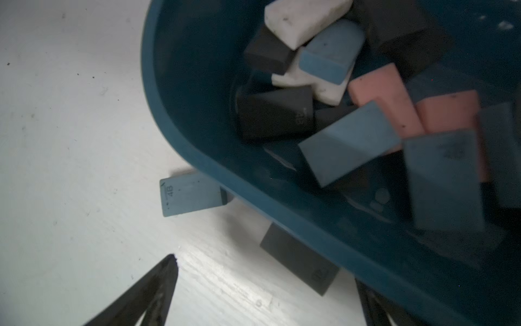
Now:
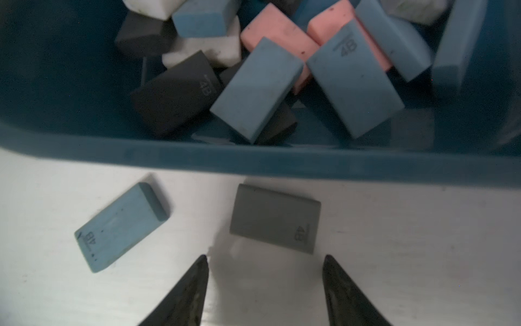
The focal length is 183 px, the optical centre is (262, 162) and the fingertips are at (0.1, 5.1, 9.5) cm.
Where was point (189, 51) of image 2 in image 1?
[298, 77]
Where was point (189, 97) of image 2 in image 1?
[282, 120]
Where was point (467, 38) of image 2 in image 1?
out of view
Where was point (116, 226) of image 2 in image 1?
[190, 192]
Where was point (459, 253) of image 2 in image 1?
out of view
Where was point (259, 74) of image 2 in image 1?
[354, 133]
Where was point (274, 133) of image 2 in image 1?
[342, 186]
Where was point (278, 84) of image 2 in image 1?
[368, 152]
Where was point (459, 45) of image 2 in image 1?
out of view
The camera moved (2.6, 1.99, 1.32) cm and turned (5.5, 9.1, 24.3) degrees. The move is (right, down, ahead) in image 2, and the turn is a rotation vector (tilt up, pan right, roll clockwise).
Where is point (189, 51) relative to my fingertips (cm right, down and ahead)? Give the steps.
In image 1: (298, 77)
Lens distortion: small
Without the rotation = (298, 77) rotated by (-5.5, -9.1, -24.3) degrees = (236, 96)
Shift in x = 236 − 189 = 47 px
Pixels from centre = 236 − 262 = -26 px
Depth = (focal length × move right − pixels from centre × move ahead) ÷ shift = (183 × 2.6 − (-26) × 1.32) ÷ 47 = (475.8 − (-34.32)) ÷ 47 = 510.12 ÷ 47 = 10.9 cm
Right of the camera ≈ -4.3 cm
Down from the camera ≈ -6.2 cm
Offset = (right, down, depth) − fingertips = (-4.3, -6.2, 10.9) − (0.1, 5.1, 9.5) = (-4.4, -11.3, 1.4) cm
Is that point where the fingertips would close? no
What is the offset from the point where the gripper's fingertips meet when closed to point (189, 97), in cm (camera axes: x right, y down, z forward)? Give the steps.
In image 1: (282, 120)
Lens distortion: small
Without the rotation = (282, 120) rotated by (-5.5, -9.1, -24.3) degrees = (238, 139)
Shift in x = 238 − 189 = 49 px
Pixels from centre = 238 − 262 = -24 px
Depth = (focal length × move right − pixels from centre × move ahead) ÷ shift = (183 × 2.6 − (-24) × 1.32) ÷ 49 = (475.8 − (-31.68)) ÷ 49 = 507.48 ÷ 49 = 10.4 cm
Right of the camera ≈ -4.1 cm
Down from the camera ≈ -3.4 cm
Offset = (right, down, depth) − fingertips = (-4.1, -3.4, 10.4) − (0.1, 5.1, 9.5) = (-4.2, -8.5, 0.9) cm
Is that point where the fingertips would close? no
